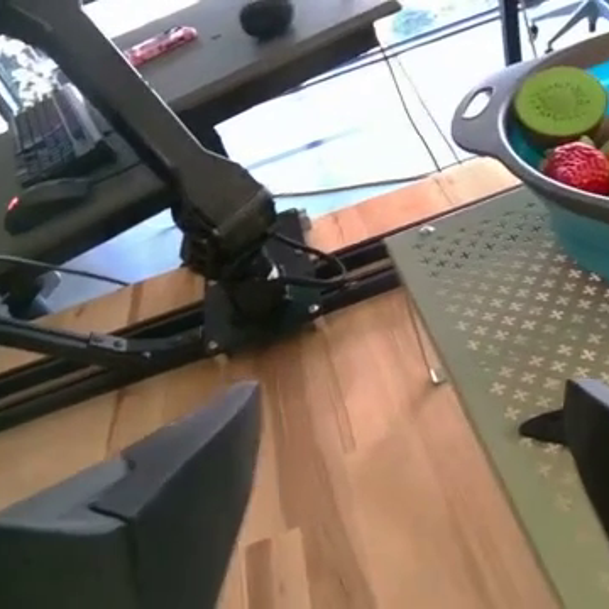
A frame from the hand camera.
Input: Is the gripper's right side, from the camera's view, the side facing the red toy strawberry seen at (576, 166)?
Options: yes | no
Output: yes
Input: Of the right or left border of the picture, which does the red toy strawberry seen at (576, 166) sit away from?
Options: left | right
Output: left
